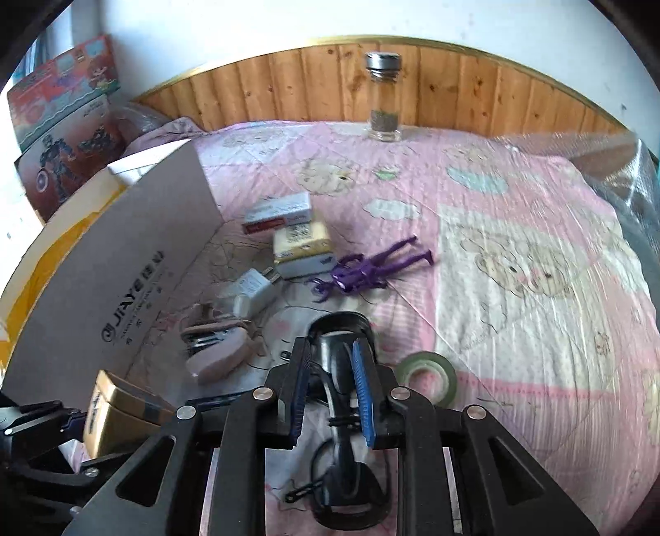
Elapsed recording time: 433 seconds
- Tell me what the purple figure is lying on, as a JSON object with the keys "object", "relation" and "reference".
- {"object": "purple figure", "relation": "on", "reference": "patterned pink cloth"}
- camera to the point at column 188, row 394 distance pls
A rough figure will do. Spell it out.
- one hundred sixty-seven millimetres
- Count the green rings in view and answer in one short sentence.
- There is one green ring.
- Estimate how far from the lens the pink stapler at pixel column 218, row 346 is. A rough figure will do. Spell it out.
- one hundred seventy-two millimetres
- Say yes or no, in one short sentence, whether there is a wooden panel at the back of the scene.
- Yes, there is a wooden panel at the back.
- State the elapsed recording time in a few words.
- 433 seconds
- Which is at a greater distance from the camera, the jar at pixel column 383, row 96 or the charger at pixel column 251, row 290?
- the jar
